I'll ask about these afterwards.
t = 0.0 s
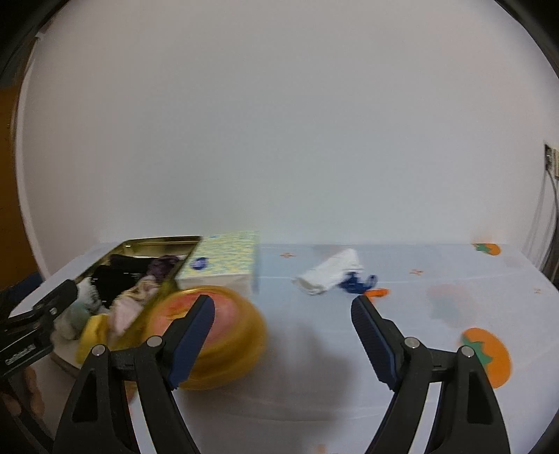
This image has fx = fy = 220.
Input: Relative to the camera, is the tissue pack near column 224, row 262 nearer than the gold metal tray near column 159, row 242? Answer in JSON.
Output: {"answer": true}
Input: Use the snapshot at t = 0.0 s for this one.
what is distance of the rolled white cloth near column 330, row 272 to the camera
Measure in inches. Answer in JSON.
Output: {"answer_in": 10.8}
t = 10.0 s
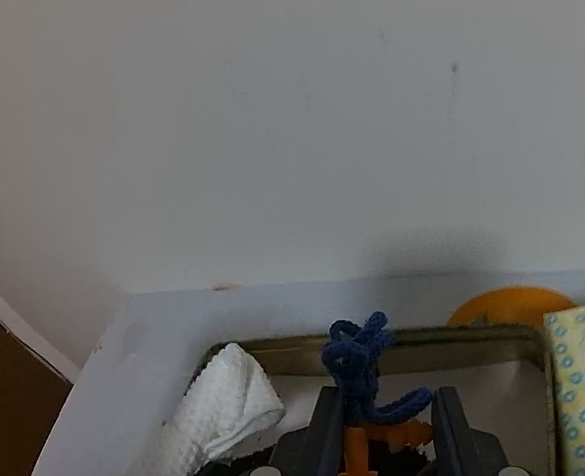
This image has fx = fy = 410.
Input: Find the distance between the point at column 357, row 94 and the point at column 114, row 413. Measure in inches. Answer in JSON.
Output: {"answer_in": 13.1}
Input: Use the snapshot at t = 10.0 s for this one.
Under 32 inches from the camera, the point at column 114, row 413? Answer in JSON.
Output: {"answer": true}
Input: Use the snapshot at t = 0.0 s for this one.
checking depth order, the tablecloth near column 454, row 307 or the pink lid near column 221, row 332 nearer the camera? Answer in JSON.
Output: {"answer": "pink lid"}
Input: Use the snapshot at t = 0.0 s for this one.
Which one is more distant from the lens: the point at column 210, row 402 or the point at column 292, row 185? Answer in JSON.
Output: {"answer": "point at column 292, row 185"}
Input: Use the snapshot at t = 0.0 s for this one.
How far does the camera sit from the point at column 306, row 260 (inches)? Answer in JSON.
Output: {"answer_in": 14.0}
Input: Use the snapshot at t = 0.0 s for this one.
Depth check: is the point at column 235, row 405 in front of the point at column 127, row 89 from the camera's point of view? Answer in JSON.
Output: {"answer": true}
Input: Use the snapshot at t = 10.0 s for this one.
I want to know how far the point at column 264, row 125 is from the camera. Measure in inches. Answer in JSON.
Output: {"answer_in": 9.7}
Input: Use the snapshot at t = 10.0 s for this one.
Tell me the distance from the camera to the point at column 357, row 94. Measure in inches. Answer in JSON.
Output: {"answer_in": 8.3}
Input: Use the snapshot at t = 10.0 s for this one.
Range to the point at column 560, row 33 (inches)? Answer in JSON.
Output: {"answer_in": 5.6}
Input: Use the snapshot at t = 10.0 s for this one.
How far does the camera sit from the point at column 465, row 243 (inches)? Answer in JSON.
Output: {"answer_in": 9.9}
